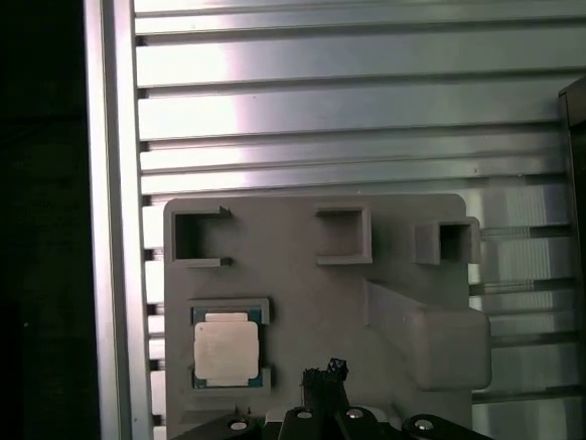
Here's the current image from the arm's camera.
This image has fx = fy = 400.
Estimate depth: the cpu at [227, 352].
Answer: 26.5 cm.
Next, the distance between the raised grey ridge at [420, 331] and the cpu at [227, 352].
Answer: 15.7 cm.
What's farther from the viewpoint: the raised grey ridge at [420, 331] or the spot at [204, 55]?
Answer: The spot at [204, 55].
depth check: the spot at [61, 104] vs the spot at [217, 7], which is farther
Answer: The spot at [61, 104].
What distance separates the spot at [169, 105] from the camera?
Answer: 29.7 cm.
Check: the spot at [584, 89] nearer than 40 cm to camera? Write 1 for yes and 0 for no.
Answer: 1
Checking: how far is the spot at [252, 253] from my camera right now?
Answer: 28.5 cm.
